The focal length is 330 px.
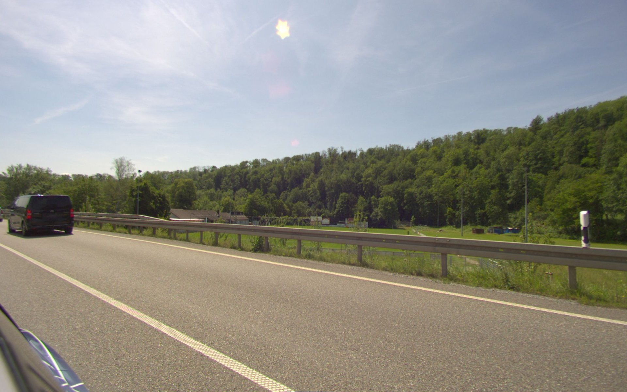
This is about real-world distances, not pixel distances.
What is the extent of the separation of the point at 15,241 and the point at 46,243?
1973 mm

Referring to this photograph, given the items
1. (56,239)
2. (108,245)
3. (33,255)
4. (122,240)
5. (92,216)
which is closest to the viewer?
(33,255)

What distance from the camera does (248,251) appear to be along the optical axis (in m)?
55.7

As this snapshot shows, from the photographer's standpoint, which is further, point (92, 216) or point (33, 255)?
point (92, 216)

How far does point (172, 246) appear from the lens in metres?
11.1

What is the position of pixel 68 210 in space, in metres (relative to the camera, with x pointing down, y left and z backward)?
(0.69, 10.72, -14.53)

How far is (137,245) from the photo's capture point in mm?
11628

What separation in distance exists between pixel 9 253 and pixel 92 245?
2310 mm

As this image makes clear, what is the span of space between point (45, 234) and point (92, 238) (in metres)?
1.84

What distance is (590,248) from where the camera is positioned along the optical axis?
4.92 meters

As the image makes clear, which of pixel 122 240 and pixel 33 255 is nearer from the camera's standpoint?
pixel 33 255

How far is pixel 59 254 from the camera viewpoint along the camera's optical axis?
9740 millimetres

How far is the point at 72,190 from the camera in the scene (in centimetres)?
6883

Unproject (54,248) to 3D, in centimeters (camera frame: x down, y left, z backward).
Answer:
(177, 869, -1114)

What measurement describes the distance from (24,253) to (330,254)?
45531mm

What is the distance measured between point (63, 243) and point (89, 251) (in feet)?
10.5

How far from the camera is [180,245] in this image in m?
11.5

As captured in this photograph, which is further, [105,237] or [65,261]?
[105,237]

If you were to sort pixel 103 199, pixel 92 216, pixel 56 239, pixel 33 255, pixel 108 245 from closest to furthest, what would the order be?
pixel 33 255 < pixel 108 245 < pixel 56 239 < pixel 92 216 < pixel 103 199

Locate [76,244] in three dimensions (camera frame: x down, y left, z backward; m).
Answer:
(1.80, 8.61, -12.08)

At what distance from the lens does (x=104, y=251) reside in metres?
10.2

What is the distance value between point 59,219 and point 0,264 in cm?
690

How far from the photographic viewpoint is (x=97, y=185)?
71.9m
